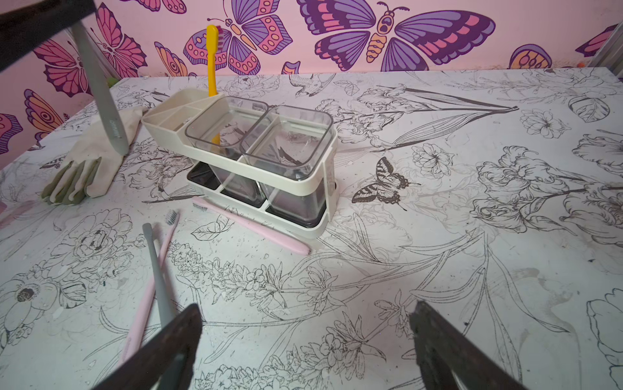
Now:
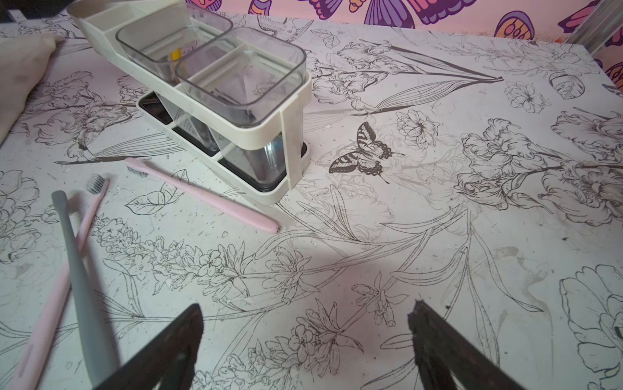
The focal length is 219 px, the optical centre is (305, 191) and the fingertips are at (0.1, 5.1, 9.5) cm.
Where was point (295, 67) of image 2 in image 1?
[327, 128]
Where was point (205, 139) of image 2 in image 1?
[253, 195]
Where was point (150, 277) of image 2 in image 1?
[210, 290]
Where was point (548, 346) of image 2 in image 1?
[575, 367]
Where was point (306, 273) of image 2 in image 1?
[334, 289]
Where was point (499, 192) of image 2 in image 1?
[517, 215]
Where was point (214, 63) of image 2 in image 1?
[260, 135]
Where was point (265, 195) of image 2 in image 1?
[309, 230]
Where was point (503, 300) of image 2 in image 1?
[524, 319]
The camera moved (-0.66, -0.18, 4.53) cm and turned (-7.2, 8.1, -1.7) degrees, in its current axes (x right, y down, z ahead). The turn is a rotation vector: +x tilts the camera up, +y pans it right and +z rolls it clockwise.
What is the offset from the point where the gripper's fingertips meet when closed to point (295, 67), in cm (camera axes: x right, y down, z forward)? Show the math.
Same point in image 1: (327, 128)
Lens distortion: small, but non-square pixels can throw off triangulation
Depth ≈ 15.8 cm
Right of the camera ≈ -0.8 cm
Down from the camera ≈ -8.3 cm
Offset = (right, down, depth) - fingertips = (-0.8, -8.3, 15.8) - (0.1, 5.1, 9.5) = (-0.9, -13.4, 6.3) cm
Would the fingertips close on that exact spot? no
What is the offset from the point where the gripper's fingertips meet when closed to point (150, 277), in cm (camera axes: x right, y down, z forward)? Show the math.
Same point in image 1: (210, 290)
Lens distortion: small
Corrected for the turn = (210, 290) rotated by (7.2, -8.1, 1.7) degrees = (174, 261)
Shift in x = 174 - 150 = 24 px
Pixels from centre = 174 - 305 = -131 px
Depth = (focal length * move right - pixels from centre * move ahead) / shift = (219 * (-0.66) - (-131) * 4.53) / 24 = (-144.54 - (-593.43)) / 24 = 448.89 / 24 = 18.7 cm
Right of the camera ≈ -13.3 cm
Down from the camera ≈ 6.8 cm
Offset = (right, down, depth) - fingertips = (-13.3, 6.8, 18.7) - (0.1, 5.1, 9.5) = (-13.4, 1.7, 9.2) cm
Would the fingertips close on that exact spot? no
